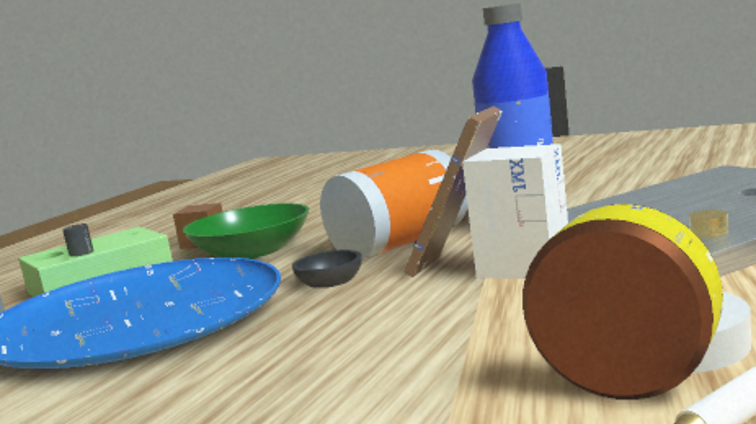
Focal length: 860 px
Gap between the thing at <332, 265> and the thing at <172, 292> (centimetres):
1
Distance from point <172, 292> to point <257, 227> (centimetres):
15
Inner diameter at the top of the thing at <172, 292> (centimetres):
20
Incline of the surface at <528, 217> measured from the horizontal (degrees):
90
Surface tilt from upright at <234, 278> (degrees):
75
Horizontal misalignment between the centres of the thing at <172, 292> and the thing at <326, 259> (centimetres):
14
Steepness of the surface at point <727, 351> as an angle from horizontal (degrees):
90
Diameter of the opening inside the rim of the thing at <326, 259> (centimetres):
5
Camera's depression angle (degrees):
12
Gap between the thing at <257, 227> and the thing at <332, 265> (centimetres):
7
